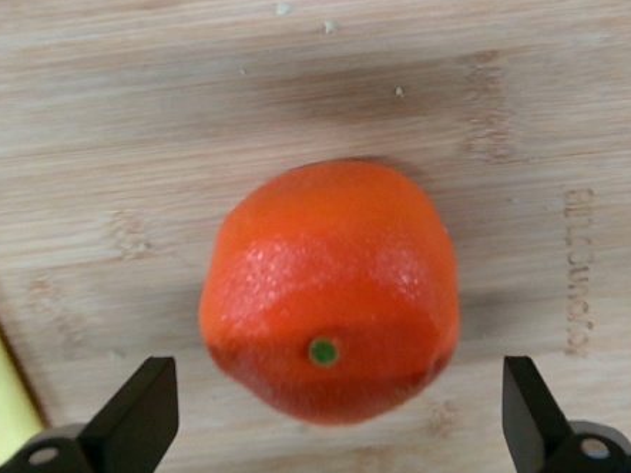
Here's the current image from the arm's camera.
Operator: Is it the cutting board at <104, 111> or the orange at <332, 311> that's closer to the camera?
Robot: The orange.
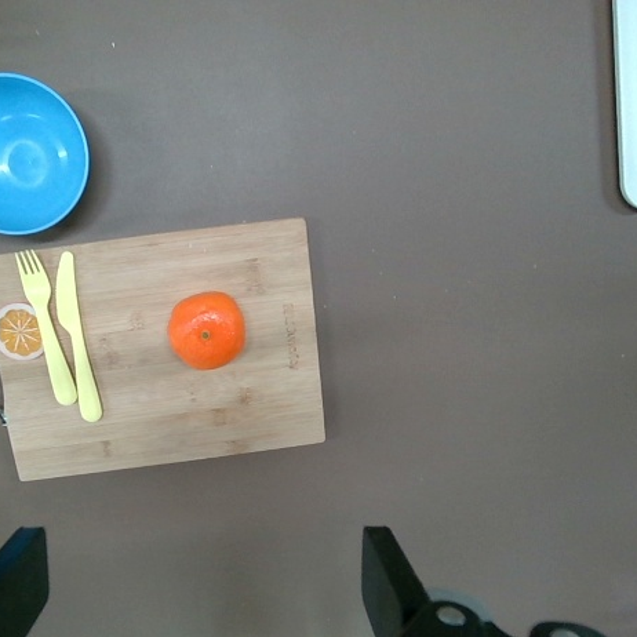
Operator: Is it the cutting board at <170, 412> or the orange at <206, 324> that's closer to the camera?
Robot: The orange.
